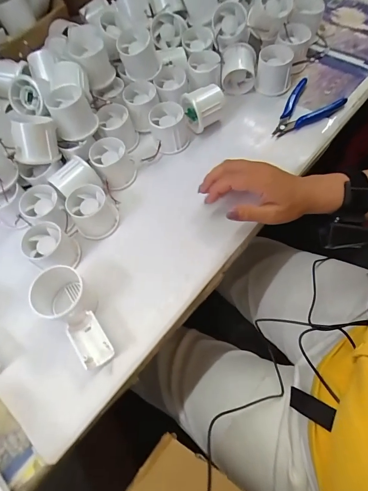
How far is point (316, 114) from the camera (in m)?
0.477
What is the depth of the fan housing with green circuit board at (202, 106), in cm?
47.8
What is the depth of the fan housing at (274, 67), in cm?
50.6
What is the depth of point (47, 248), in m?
0.379
